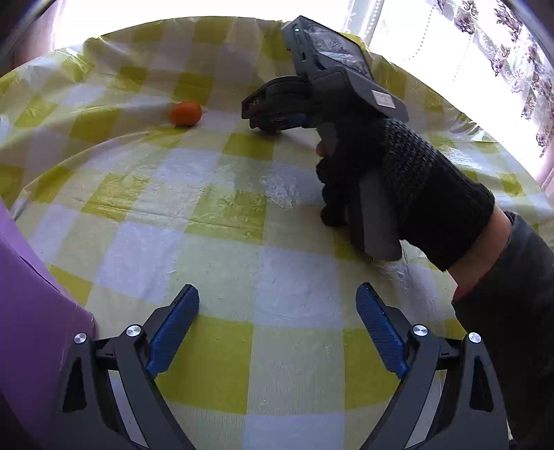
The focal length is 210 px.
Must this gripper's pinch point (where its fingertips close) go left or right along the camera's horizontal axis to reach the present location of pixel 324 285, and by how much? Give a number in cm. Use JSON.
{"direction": "right", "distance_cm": 3.2}

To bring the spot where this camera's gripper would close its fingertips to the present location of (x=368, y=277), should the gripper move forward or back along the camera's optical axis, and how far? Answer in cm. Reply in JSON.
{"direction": "forward", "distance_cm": 2.4}

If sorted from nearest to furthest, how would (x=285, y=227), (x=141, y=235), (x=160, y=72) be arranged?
(x=141, y=235) < (x=285, y=227) < (x=160, y=72)

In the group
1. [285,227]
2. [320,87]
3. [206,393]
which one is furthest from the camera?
[285,227]

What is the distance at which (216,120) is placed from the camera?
10.51 inches

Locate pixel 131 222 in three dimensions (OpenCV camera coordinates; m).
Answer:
(-0.115, -0.006, 0.138)

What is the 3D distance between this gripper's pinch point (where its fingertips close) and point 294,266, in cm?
2.2

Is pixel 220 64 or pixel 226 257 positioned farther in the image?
pixel 220 64

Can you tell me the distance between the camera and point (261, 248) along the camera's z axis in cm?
15.1

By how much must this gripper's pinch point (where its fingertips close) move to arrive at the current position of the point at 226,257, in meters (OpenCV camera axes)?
(-0.035, -0.016, 0.010)

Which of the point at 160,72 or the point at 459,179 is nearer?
the point at 459,179

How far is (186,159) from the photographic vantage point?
200 mm

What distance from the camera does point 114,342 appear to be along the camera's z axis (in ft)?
0.186

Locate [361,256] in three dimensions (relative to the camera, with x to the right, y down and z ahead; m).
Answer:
(0.068, 0.022, 0.166)

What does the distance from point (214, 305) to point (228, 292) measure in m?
0.012

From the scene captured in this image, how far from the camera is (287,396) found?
0.300 feet

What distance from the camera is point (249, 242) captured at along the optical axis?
5.99 inches

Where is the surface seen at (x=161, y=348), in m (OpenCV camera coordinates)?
(-0.048, 0.048, 0.067)

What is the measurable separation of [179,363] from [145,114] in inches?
11.25

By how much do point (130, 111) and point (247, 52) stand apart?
0.185m

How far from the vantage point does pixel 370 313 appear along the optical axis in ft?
0.314

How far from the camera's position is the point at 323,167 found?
166mm

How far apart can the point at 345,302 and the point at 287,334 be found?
4.8cm

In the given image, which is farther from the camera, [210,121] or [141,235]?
[210,121]

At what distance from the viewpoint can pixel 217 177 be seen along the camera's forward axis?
190mm

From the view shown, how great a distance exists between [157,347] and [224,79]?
0.336 m

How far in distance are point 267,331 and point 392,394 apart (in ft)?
0.327
